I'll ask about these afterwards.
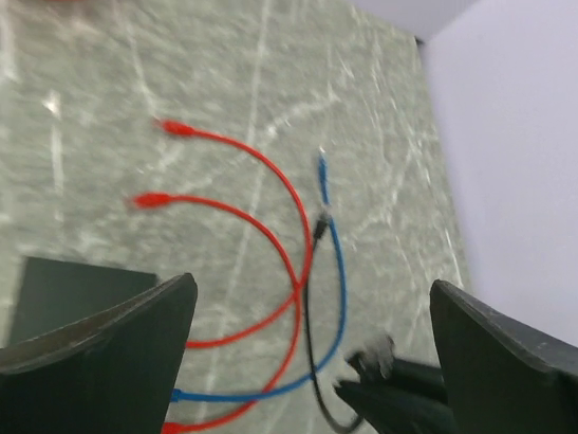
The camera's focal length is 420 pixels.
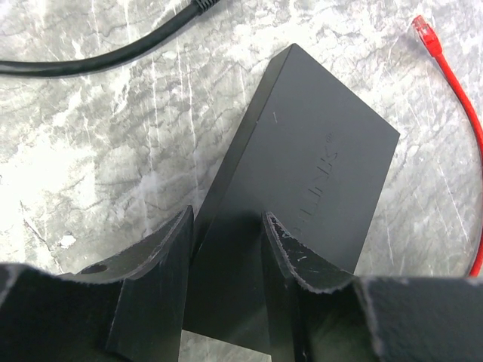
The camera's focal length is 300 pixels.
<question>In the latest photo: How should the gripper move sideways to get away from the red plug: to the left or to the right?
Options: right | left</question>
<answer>left</answer>
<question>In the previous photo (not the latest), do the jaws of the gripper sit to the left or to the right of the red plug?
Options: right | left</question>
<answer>right</answer>
